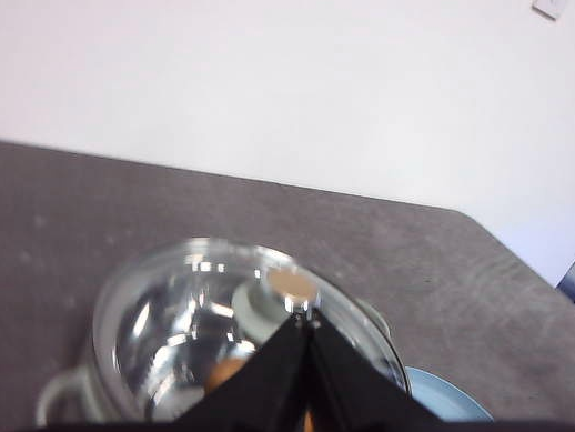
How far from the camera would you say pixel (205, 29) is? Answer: I'd say 769 millimeters.
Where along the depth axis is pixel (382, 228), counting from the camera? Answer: It's roughly 933 millimeters from the lens.
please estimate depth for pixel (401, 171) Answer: Looks like 1055 millimeters.
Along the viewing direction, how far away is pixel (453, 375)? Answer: Close to 632 millimeters.
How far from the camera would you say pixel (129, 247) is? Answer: Roughly 627 millimeters from the viewpoint.
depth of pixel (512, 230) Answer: I'd estimate 1289 millimeters.
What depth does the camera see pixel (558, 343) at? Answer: Maybe 795 millimeters.
